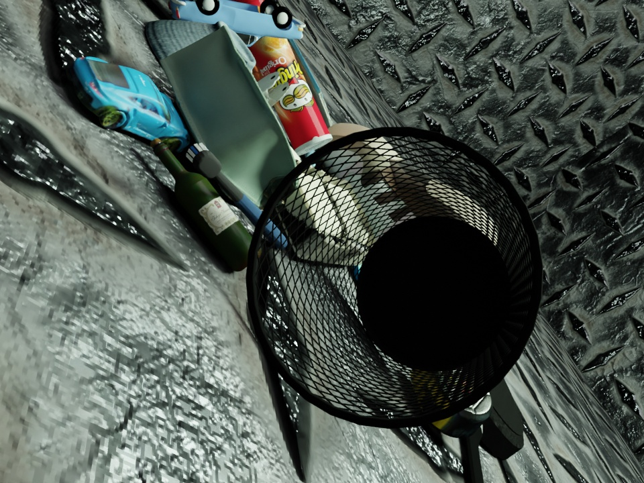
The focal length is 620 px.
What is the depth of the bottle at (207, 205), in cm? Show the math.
Edge pixels: (150, 142), (247, 261)
Actual span across the view: about 10.5 cm
Span in pixels = sqrt((247 - 150)^2 + (261 - 142)^2) = 154 px
Depth = focal length * actual span / span in pixels = 620 * 10.5 / 154 = 42.3 cm
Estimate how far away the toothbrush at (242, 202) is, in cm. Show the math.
Edge pixels: (189, 146), (287, 245)
Actual span across the view: about 10.1 cm
Span in pixels = sqrt((287 - 189)^2 + (245 - 146)^2) = 139 px
Depth = focal length * actual span / span in pixels = 620 * 10.1 / 139 = 45.1 cm
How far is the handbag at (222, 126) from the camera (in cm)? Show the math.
Edge pixels: (190, 44), (265, 204)
Actual span across the view: about 14.5 cm
Span in pixels = sqrt((265 - 190)^2 + (204 - 44)^2) = 177 px
Depth = focal length * actual span / span in pixels = 620 * 14.5 / 177 = 50.8 cm
